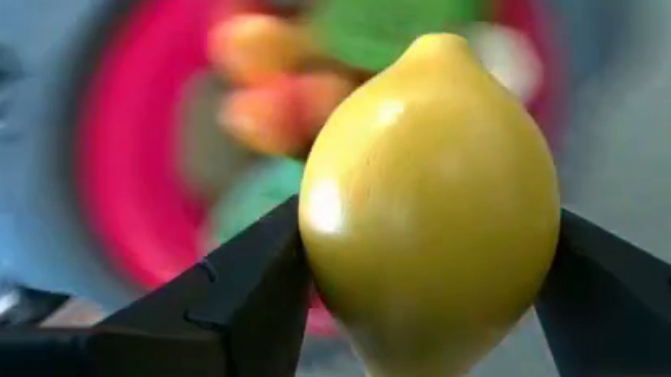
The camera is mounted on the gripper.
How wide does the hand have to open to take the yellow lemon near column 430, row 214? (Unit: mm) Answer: Just about 45 mm.
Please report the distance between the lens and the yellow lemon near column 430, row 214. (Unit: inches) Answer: 3.0 in.
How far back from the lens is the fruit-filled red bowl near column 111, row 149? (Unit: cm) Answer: Maybe 21.1 cm.
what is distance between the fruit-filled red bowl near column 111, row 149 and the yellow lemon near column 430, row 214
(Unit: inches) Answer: roughly 6.9 in
